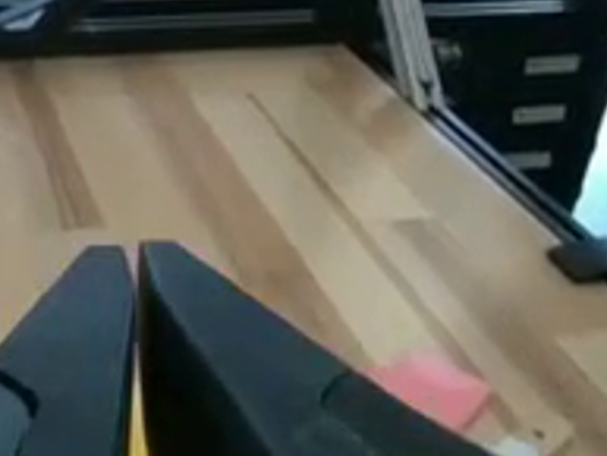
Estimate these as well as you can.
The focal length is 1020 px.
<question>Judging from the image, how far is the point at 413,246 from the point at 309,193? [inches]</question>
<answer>2.6</answer>
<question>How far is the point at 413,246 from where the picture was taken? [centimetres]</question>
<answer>55.3</answer>
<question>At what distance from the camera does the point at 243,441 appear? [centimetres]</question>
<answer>7.1</answer>
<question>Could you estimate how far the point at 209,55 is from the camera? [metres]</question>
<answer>0.726</answer>
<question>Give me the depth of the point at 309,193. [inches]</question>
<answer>23.0</answer>
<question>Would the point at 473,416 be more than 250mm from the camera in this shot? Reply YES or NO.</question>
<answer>YES.</answer>
